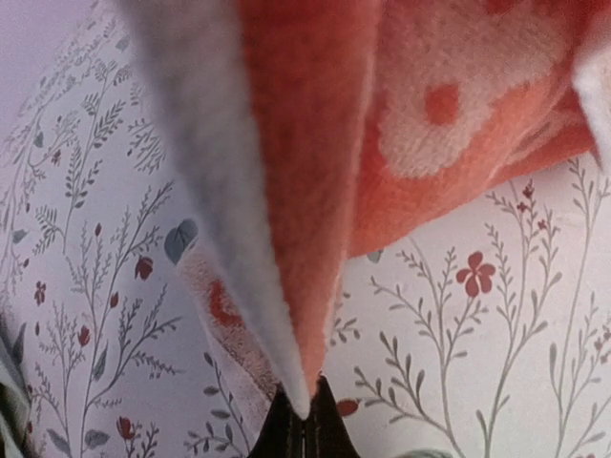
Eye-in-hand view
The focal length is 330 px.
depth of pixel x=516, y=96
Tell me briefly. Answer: Along the camera's viewing axis, pixel x=516, y=96 is 9.2 cm out.
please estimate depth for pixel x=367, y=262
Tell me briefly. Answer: The scene depth at pixel x=367, y=262 is 11.0 cm.
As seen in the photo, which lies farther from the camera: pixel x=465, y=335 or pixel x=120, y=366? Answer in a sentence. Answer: Between pixel x=465, y=335 and pixel x=120, y=366, the more distant from the lens is pixel x=120, y=366.
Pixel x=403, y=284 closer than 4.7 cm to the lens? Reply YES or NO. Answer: NO
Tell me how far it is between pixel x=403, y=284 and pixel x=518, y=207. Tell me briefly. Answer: As the crow flies, pixel x=403, y=284 to pixel x=518, y=207 is 5.2 cm.
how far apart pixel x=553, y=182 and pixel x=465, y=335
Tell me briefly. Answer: The distance from pixel x=553, y=182 to pixel x=465, y=335 is 6.7 cm.
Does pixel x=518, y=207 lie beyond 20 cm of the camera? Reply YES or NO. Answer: NO
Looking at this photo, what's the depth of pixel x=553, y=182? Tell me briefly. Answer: Along the camera's viewing axis, pixel x=553, y=182 is 9.7 cm out.
